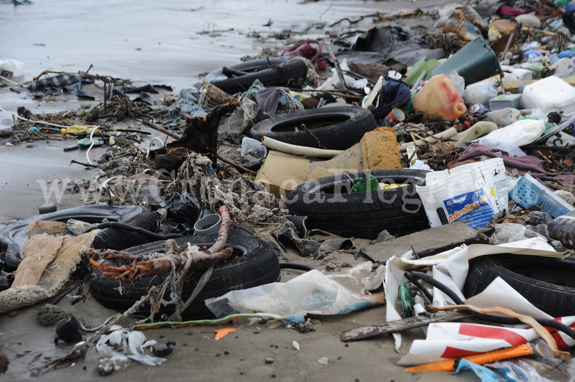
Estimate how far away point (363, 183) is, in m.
3.71
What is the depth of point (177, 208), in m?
3.51
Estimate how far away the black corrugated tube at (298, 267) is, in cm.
270.3
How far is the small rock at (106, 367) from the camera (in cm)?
177.4
